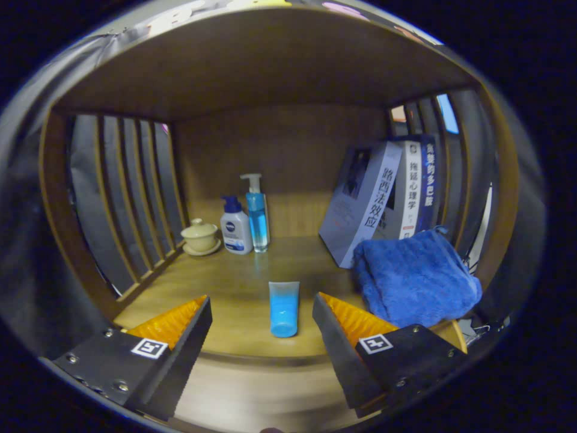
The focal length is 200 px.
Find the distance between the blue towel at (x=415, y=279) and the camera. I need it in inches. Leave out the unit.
7.8
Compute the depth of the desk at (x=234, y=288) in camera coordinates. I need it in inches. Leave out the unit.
11.6
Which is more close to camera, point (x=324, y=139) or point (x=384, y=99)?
point (x=384, y=99)
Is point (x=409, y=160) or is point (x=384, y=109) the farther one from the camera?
point (x=384, y=109)
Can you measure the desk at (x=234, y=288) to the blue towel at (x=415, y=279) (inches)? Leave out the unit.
10.7
